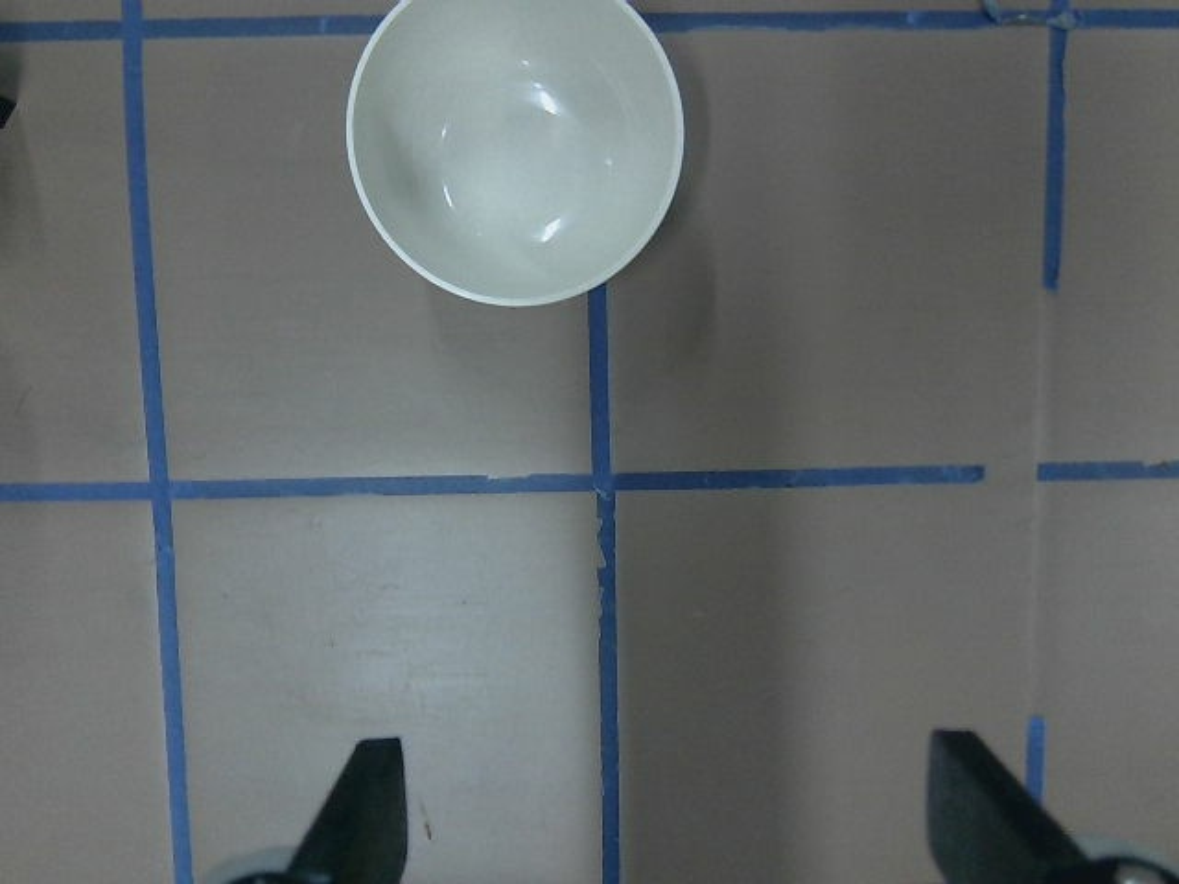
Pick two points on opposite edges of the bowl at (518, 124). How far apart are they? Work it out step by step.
True span ≈ 15.0 cm
Opposite edges: (349, 152), (682, 152)
Span in pixels = 682 − 349 = 333 px
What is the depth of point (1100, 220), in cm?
45.6
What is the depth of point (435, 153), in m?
0.439
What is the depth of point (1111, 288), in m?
0.459
